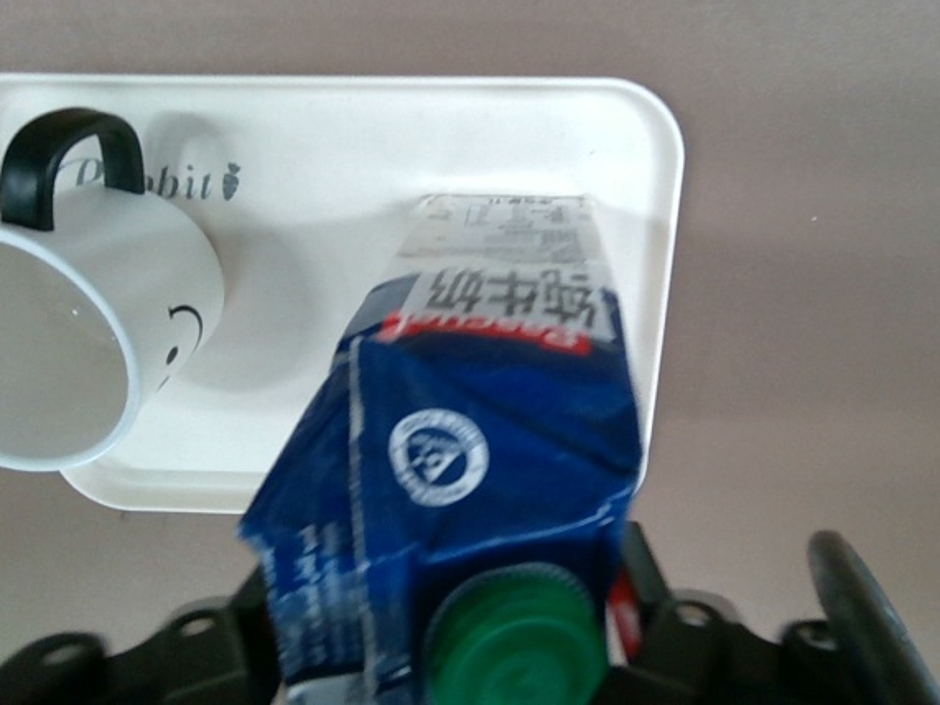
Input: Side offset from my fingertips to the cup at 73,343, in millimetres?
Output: Estimate: 181 mm to the left.
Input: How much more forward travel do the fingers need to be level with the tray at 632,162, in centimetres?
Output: About 11.8 cm, forward only.
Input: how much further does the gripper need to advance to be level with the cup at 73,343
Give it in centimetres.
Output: 12.6 cm along the approach axis.
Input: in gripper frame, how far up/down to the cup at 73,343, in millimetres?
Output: It's 32 mm up.
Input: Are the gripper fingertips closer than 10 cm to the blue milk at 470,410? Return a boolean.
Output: true
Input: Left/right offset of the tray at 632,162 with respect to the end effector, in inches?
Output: 2.6 in to the right, approximately.
